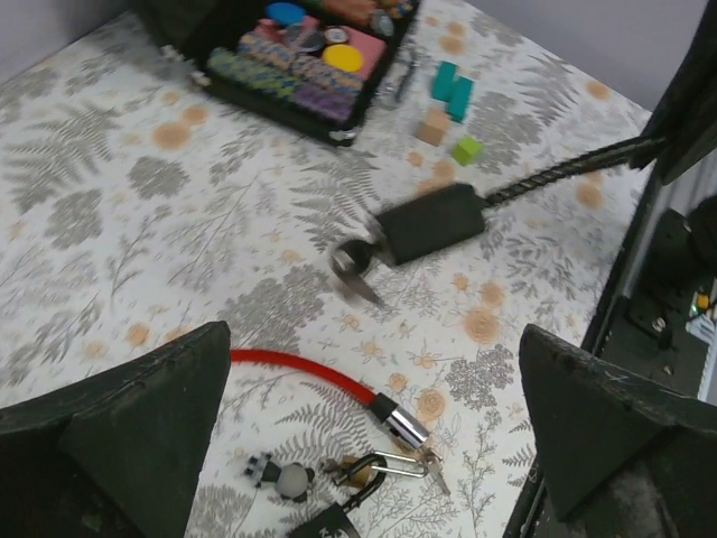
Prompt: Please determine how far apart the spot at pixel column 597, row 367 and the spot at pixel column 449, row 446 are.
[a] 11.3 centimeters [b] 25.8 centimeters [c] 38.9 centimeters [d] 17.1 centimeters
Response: c

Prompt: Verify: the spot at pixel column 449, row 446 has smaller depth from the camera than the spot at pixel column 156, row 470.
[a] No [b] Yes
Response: a

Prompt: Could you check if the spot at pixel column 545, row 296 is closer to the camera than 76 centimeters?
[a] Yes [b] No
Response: a

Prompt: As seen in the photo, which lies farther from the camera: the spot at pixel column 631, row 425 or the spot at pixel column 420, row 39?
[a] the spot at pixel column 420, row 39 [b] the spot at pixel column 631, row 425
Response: a

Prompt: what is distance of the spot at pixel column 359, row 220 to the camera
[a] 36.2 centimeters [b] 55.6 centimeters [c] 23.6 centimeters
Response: b

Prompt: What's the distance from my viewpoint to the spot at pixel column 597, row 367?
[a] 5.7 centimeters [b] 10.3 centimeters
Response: b

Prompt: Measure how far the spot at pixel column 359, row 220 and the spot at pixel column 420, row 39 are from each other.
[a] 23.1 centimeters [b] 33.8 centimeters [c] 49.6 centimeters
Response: b

